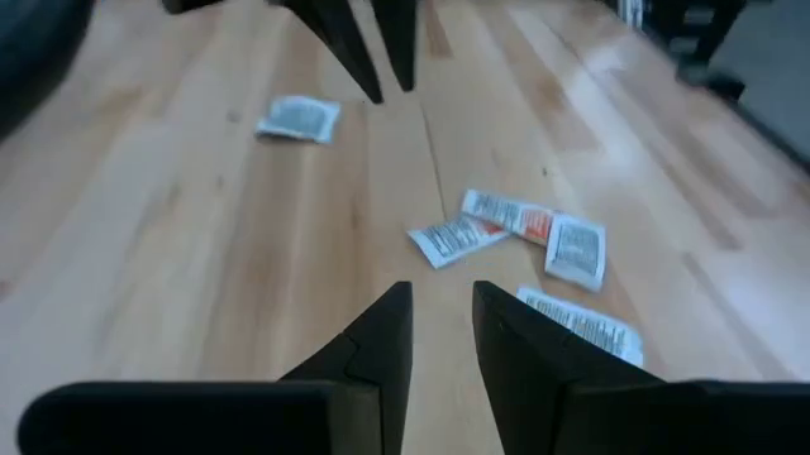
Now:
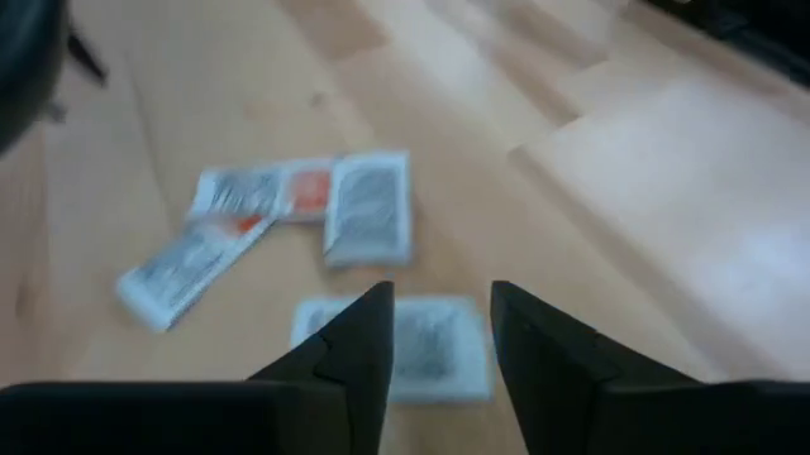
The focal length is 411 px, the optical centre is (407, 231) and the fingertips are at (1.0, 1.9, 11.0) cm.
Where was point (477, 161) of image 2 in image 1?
[656, 250]
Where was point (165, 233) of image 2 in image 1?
[440, 216]
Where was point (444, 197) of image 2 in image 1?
[628, 263]
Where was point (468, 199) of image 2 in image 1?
[645, 270]
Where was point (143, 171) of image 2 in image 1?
[429, 174]
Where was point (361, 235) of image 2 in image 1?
[574, 263]
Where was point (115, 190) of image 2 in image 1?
[412, 180]
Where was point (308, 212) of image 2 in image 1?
[534, 237]
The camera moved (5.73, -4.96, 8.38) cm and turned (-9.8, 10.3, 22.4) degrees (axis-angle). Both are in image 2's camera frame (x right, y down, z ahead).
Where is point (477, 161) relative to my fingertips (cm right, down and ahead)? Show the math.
Match in image 1: (656, 250)
Lens distortion: small
Without the rotation = (656, 250) rotated by (9.8, -10.3, -22.4) degrees = (547, 105)
Disparity in x = 547 − 477 = 70 px
Pixels from centre = 547 − 407 = 140 px
Depth = (focal length × move right − pixels from centre × move ahead) ÷ disparity = (411 × 5.73 − 140 × 8.38) ÷ 70 = (2355.03 − 1173.2) ÷ 70 = 1181.83 ÷ 70 = 16.9 cm
Right of the camera = (x − centre x) × depth ÷ focal length = (477 − 407) × 16.9 ÷ 411 = 2.9 cm
Down from the camera = (y − centre y) × depth ÷ focal length = (161 − 231) × 16.9 ÷ 411 = -2.9 cm
From the fingertips = (right, down, depth) − fingertips = (2.9, -2.9, 16.9) − (1.0, 1.9, 11.0) = (1.9, -4.8, 5.9) cm
Would the fingertips close on that exact spot? no
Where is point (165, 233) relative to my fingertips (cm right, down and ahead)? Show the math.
Match in image 1: (440, 216)
Lens distortion: small
Without the rotation = (440, 216) rotated by (9.8, -10.3, -22.4) degrees = (345, 149)
Disparity in x = 345 − 165 = 180 px
Pixels from centre = 345 − 407 = -62 px
Depth = (focal length × move right − pixels from centre × move ahead) ÷ disparity = (411 × 5.73 − (-62) × 8.38) ÷ 180 = (2355.03 − (-519.56)) ÷ 180 = 2874.59 ÷ 180 = 16.0 cm
Right of the camera = (x − centre x) × depth ÷ focal length = (165 − 407) × 16.0 ÷ 411 = -9.4 cm
Down from the camera = (y − centre y) × depth ÷ focal length = (233 − 231) × 16.0 ÷ 411 = 0.1 cm
From the fingertips = (right, down, depth) − fingertips = (-9.4, 0.1, 16.0) − (1.0, 1.9, 11.0) = (-10.4, -1.8, 5.0) cm
Would the fingertips close on that exact spot? no
